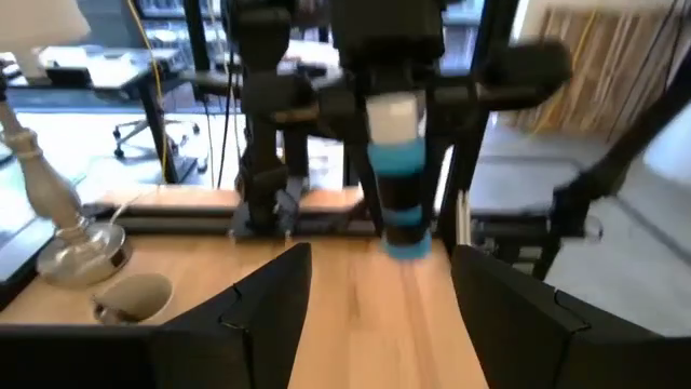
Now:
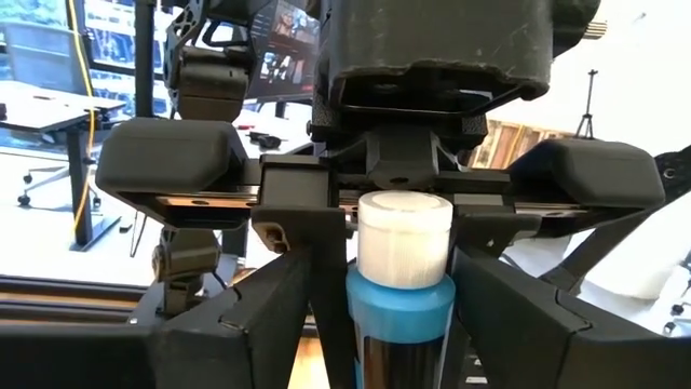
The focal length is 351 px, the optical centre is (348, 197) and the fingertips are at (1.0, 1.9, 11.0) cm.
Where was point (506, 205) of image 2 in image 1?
[470, 92]
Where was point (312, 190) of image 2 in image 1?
[346, 100]
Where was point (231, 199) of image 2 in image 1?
[306, 110]
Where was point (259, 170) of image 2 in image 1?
[317, 93]
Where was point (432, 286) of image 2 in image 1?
[410, 143]
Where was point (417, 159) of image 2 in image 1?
[397, 77]
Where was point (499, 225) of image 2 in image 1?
[452, 106]
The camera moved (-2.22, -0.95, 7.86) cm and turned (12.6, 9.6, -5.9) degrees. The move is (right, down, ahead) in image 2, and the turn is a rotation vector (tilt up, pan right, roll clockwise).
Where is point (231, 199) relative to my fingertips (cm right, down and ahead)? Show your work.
Match in image 1: (306, 110)
Lens distortion: small, but the point shifts too little to triangulate reliably
Estimated depth ≈ 11.4 cm
Right of the camera = (x − centre x) × depth ÷ focal length = (231 − 348) × 11.4 ÷ 351 = -3.8 cm
Down from the camera = (y − centre y) × depth ÷ focal length = (199 − 197) × 11.4 ÷ 351 = 0.1 cm
From the fingertips = (right, down, depth) − fingertips = (-3.8, 0.1, 11.4) − (1.0, 1.9, 11.0) = (-4.8, -1.8, 0.4) cm
Between the fingers? maybe
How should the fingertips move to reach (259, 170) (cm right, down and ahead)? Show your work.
Match in image 1: (317, 93)
Lens distortion: small
Without the rotation = (317, 93) rotated by (-12.6, -9.6, 5.9) degrees = (266, 166)
Parallax in x = 266 − 259 = 7 px, too small to triangulate
Estimated depth ≈ 11.8 cm
Right of the camera = (x − centre x) × depth ÷ focal length = (259 − 348) × 11.8 ÷ 351 = -3.0 cm
Down from the camera = (y − centre y) × depth ÷ focal length = (170 − 197) × 11.8 ÷ 351 = -0.9 cm
From the fingertips = (right, down, depth) − fingertips = (-3.0, -0.9, 11.8) − (1.0, 1.9, 11.0) = (-4.0, -2.8, 0.8) cm
Between the fingers? no
